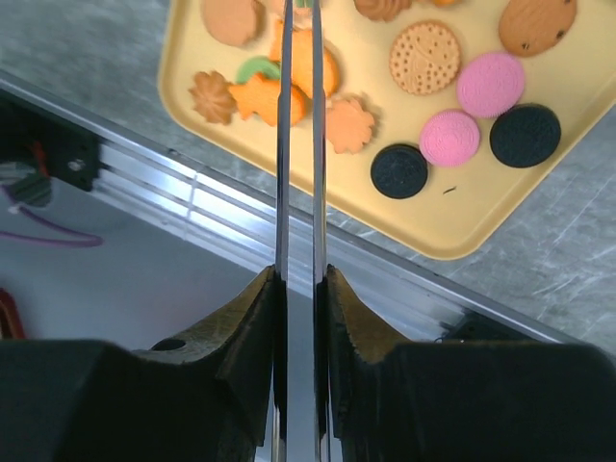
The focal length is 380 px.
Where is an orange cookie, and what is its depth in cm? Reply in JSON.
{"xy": [424, 57], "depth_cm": 25.9}
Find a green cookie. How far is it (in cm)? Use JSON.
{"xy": [255, 64], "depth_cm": 29.3}
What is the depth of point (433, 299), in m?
0.385
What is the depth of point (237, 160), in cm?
35.3
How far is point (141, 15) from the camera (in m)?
0.303
